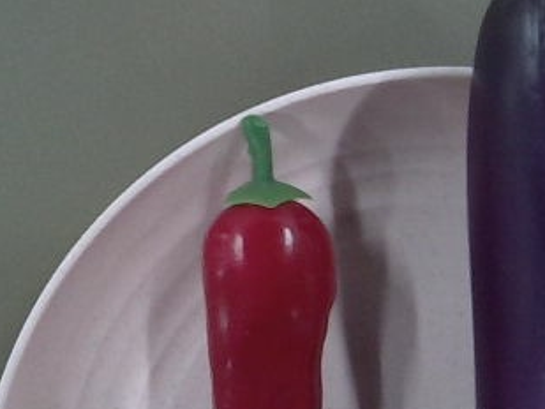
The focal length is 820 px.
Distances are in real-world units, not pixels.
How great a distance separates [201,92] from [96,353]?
0.076 metres

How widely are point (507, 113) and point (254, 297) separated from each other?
0.069 m

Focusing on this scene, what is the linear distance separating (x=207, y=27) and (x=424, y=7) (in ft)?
0.195

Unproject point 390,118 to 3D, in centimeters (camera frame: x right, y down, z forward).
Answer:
(2.8, -2.1, 20.1)

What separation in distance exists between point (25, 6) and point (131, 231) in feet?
0.260

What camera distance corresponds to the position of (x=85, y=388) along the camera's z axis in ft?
0.662

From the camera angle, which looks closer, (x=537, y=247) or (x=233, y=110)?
(x=537, y=247)

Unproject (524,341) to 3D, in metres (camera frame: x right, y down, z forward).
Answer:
(0.048, 0.026, 0.164)

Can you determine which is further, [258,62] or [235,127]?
[258,62]

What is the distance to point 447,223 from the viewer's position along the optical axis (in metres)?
0.215

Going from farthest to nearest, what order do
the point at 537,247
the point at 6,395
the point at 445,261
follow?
the point at 445,261, the point at 6,395, the point at 537,247

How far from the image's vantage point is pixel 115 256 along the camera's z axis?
0.643 ft

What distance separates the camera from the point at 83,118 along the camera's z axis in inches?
8.85

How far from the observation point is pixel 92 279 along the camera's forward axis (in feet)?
0.639

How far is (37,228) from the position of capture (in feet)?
0.732

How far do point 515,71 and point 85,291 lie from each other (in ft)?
0.354

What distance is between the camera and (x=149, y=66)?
0.741 feet

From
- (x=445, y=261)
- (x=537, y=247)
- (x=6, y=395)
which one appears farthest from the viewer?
(x=445, y=261)

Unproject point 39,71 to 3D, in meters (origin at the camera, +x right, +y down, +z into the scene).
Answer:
(-0.065, -0.038, 0.225)

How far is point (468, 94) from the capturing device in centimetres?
19.3

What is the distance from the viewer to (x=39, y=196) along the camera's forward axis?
223 mm

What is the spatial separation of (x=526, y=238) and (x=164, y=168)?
79 millimetres

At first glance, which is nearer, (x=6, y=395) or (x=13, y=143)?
(x=6, y=395)
